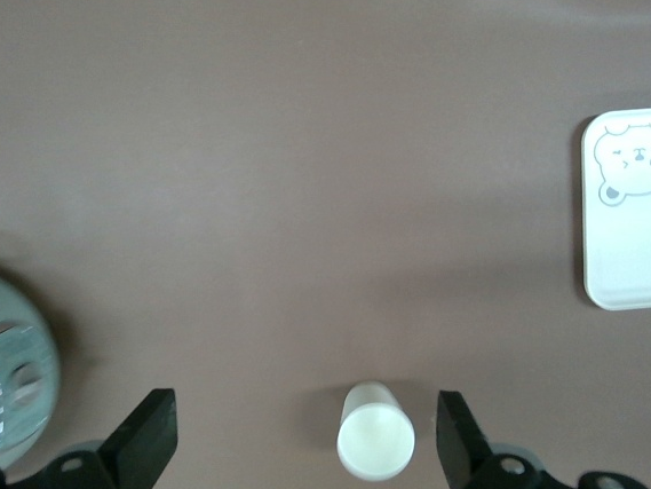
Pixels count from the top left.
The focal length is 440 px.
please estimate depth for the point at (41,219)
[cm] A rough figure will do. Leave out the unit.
50

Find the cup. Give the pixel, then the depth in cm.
(376,435), 43cm

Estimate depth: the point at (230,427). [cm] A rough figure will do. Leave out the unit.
53

